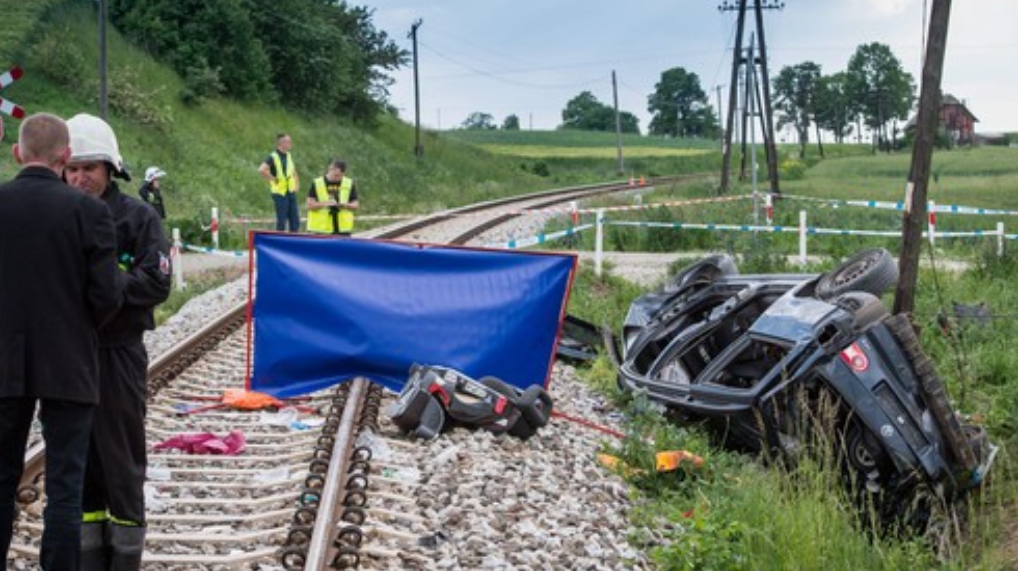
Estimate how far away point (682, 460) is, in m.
8.008
